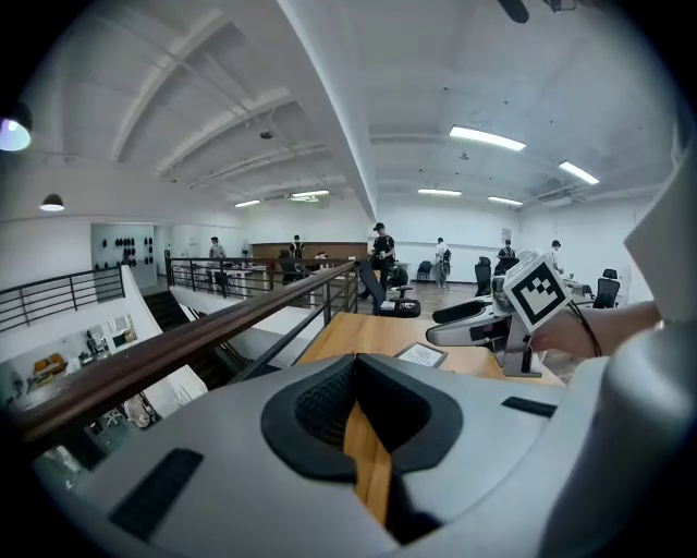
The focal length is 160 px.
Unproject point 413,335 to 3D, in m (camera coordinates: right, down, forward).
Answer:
(0.320, 0.289, 0.756)

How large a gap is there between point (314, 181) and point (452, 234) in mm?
5089

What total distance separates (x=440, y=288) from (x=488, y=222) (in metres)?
3.222

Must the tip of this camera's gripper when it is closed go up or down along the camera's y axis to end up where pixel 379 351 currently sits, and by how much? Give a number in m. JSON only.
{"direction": "down", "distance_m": 0.247}

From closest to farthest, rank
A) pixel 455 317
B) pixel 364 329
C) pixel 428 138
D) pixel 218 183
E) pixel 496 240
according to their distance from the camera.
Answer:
pixel 455 317
pixel 364 329
pixel 428 138
pixel 218 183
pixel 496 240

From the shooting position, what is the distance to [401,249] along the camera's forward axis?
5687mm

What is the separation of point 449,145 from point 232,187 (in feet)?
21.280

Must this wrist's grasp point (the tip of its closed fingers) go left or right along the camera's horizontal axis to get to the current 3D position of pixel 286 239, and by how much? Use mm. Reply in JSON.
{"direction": "left", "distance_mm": 2438}

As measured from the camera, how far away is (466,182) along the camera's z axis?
13.396 ft

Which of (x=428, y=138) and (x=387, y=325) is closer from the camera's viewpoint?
(x=387, y=325)

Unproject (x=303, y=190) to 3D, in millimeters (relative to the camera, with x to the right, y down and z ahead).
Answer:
(-1600, -3063, 5304)

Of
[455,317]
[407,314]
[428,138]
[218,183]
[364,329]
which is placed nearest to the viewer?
[455,317]

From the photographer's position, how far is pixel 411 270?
578.9 cm

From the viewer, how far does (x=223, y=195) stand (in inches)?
202.55

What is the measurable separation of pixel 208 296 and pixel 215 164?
3537 millimetres

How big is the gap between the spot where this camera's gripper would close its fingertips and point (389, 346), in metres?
0.623

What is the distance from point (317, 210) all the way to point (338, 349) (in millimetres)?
5974

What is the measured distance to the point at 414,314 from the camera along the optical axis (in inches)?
73.64

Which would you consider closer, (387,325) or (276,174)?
(387,325)

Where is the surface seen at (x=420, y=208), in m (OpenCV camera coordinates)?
(2.543, -2.399, 5.270)

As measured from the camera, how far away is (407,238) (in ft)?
18.250

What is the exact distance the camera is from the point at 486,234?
4.954 meters

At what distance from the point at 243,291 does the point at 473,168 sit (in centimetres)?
650.1

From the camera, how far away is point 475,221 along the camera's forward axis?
495.9cm

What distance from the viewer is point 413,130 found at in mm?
2444

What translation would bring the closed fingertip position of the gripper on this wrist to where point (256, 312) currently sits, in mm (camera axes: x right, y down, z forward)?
(-290, 56, 350)
